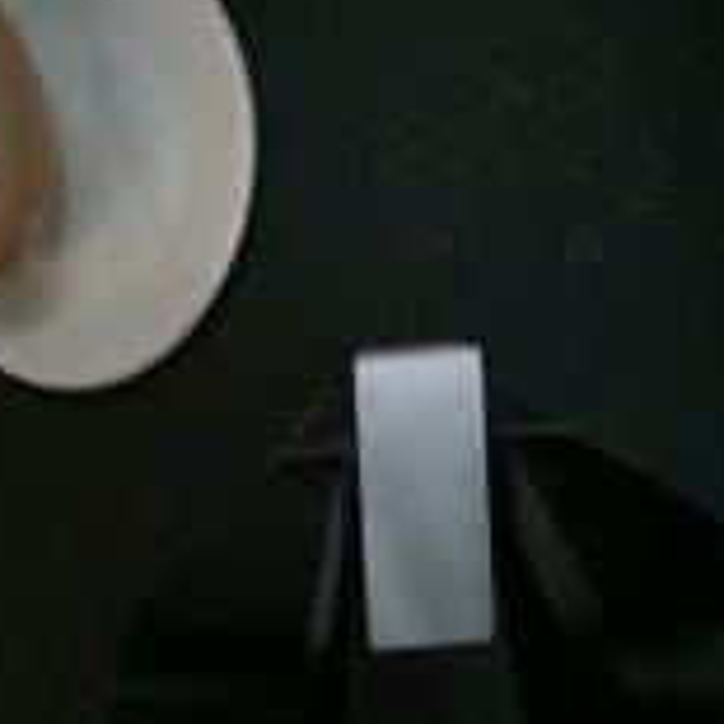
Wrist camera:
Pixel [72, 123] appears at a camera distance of 24 centimeters.
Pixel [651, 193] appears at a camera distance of 23 centimeters.
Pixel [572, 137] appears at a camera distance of 23 centimeters.
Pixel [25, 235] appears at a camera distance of 21 centimeters.
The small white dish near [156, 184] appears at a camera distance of 24 centimeters.
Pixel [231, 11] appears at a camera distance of 24 centimeters.
